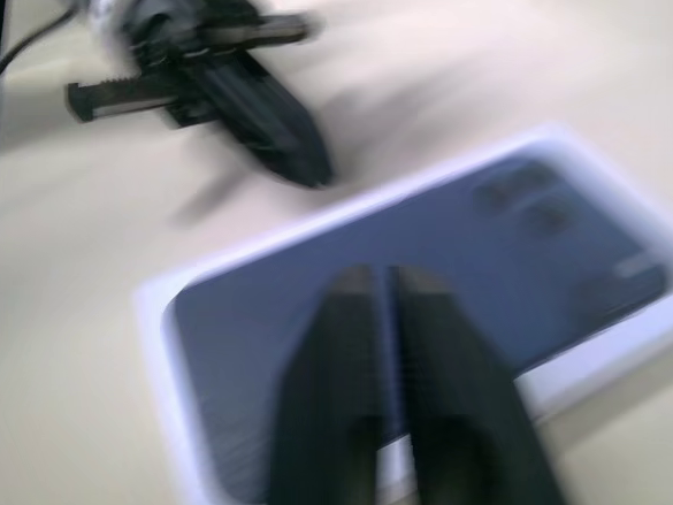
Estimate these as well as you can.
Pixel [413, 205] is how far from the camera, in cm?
~18.3 centimetres
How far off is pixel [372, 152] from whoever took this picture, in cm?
~21.8 centimetres
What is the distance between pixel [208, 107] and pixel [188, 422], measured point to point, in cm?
~12.6 centimetres
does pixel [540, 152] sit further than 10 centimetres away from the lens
yes
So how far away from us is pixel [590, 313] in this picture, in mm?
~149 millimetres
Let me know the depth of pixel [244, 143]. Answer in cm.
~19.0 centimetres
